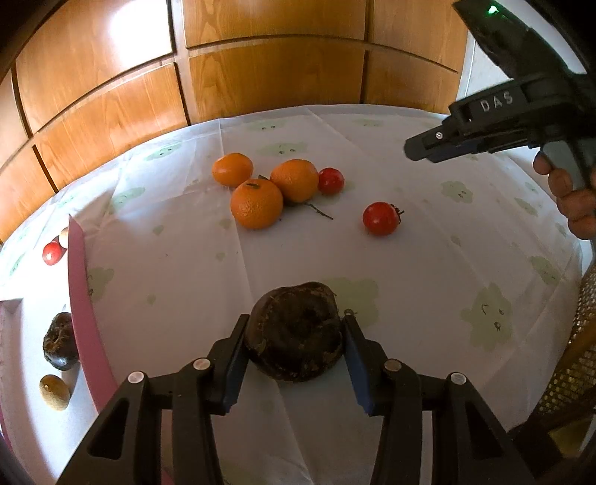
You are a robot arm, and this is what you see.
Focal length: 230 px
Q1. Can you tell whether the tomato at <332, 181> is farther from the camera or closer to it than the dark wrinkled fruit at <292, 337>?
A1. farther

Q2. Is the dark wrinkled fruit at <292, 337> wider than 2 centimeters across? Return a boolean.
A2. true

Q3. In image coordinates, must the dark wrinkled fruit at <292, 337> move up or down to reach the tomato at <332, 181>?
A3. up

